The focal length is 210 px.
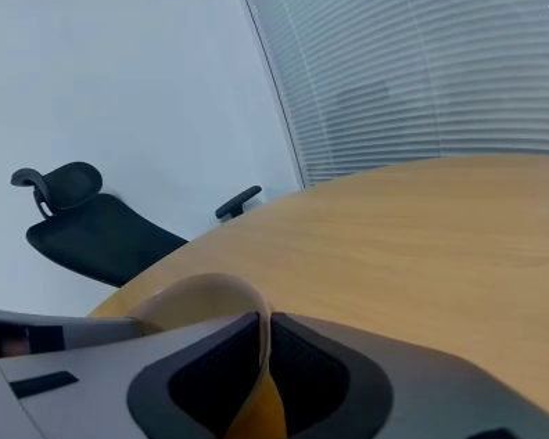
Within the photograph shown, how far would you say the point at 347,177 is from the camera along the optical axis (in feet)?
1.479

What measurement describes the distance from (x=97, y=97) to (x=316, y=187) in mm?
862

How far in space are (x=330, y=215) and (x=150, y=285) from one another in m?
0.279

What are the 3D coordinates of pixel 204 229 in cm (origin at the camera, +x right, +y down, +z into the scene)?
(-32.0, 4.6, 92.9)

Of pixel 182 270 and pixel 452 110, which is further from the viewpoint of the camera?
pixel 452 110

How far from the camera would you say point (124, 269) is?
0.432m

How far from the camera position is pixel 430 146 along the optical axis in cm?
46.3

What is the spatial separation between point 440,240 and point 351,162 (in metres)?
0.550

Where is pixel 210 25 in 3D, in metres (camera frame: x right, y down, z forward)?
(-0.314, -0.940, 0.755)

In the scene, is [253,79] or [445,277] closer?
[445,277]

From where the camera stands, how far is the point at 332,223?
0.946ft

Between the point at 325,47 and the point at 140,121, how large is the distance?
729 mm

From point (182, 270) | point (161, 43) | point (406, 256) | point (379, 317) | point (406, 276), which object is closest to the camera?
point (379, 317)

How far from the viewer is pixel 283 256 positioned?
25.2 centimetres

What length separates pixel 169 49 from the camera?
685 millimetres

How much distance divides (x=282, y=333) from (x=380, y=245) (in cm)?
16.7

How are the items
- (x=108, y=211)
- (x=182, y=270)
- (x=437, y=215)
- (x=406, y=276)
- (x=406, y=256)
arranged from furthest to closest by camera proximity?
(x=108, y=211), (x=182, y=270), (x=437, y=215), (x=406, y=256), (x=406, y=276)

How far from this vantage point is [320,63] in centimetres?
56.7

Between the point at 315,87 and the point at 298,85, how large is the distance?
0.078 metres

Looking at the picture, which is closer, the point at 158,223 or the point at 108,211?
the point at 108,211

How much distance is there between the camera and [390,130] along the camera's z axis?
528 mm

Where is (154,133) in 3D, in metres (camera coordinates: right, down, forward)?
(-0.486, -0.344, 0.735)

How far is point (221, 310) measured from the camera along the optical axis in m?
0.140
